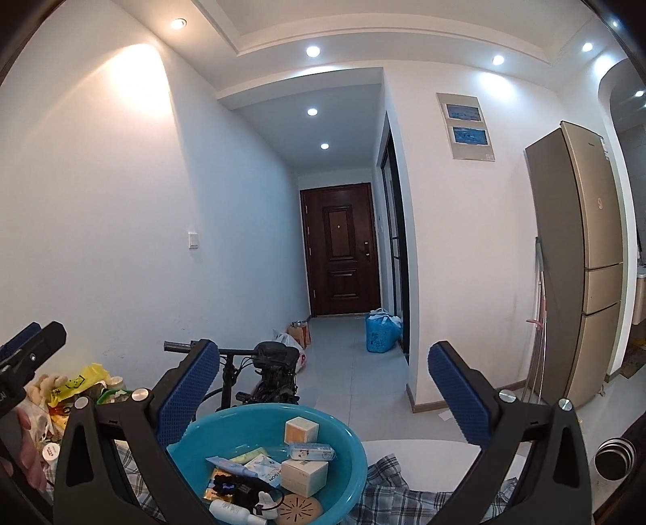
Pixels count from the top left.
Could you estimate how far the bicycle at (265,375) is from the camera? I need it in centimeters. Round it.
Around 123 centimeters.
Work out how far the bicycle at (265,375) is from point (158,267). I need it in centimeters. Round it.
About 79 centimeters, straight-line.
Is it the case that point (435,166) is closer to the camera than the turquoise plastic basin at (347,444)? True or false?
false
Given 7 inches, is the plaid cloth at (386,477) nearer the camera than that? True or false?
false
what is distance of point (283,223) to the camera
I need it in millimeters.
Somewhere near 3074 millimeters.
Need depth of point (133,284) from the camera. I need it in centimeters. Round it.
About 83 centimeters.
